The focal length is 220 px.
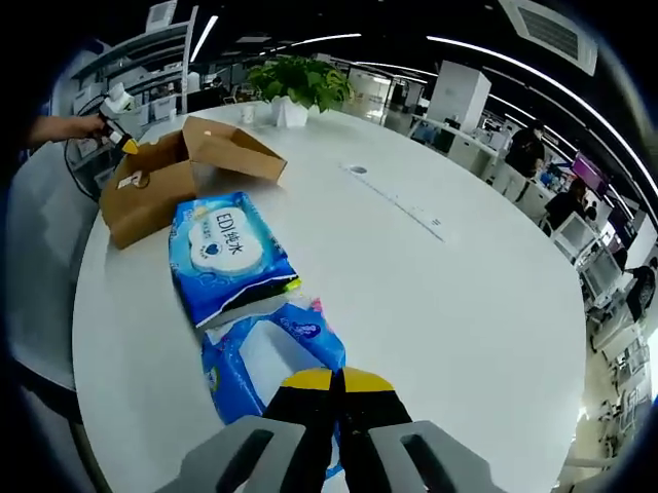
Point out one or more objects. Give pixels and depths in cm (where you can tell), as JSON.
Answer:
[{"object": "box", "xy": [154, 196]}, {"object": "blue wipes pack", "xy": [232, 257], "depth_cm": 18.6}]

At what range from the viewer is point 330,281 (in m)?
0.235

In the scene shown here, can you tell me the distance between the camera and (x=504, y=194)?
1.930 metres

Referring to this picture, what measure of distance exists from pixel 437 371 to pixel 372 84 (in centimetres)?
697.9

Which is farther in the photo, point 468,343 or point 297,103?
point 297,103

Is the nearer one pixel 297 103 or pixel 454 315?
pixel 454 315

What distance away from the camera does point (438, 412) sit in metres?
0.150

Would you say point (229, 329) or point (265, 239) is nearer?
point (229, 329)

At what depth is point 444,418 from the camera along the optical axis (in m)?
0.146

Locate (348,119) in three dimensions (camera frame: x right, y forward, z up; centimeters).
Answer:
(5.2, 96.5, 76.9)

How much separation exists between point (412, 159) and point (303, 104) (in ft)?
1.338

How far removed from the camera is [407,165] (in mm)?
560

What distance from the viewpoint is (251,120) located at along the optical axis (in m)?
0.701

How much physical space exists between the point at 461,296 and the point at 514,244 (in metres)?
0.306

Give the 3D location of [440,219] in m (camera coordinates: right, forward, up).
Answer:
(0.195, 0.377, 0.087)

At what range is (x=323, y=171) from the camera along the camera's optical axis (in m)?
0.425

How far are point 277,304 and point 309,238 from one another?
0.105m

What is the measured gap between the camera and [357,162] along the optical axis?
0.492m
